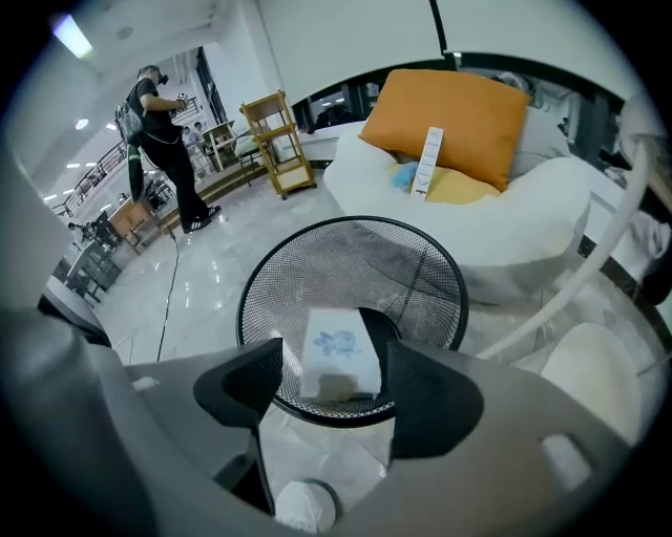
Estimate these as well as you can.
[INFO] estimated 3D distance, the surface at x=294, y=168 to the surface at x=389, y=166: 0.755 m
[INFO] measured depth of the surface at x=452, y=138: 0.312 m
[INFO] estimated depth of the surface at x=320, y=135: 1.182 m
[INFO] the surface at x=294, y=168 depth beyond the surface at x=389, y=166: 0.504 m
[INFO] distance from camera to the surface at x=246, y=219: 1.002 m
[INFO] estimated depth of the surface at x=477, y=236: 0.267 m
